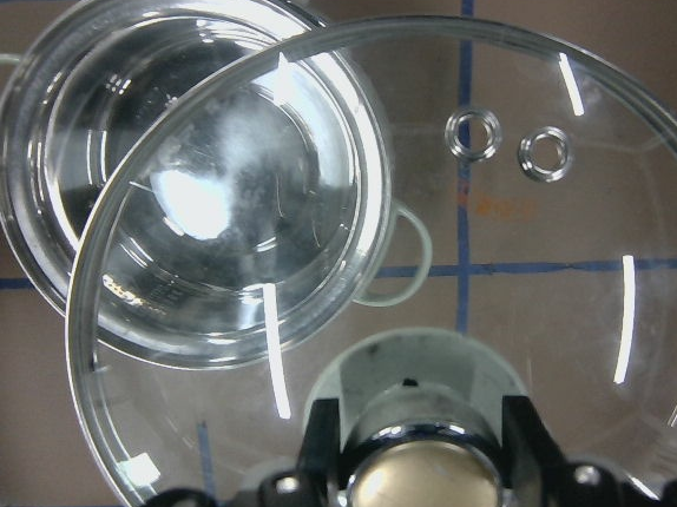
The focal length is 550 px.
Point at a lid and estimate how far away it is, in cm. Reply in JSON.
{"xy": [587, 288], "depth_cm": 45.3}
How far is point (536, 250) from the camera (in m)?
0.487
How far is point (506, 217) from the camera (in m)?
0.508
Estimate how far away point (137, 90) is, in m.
0.380
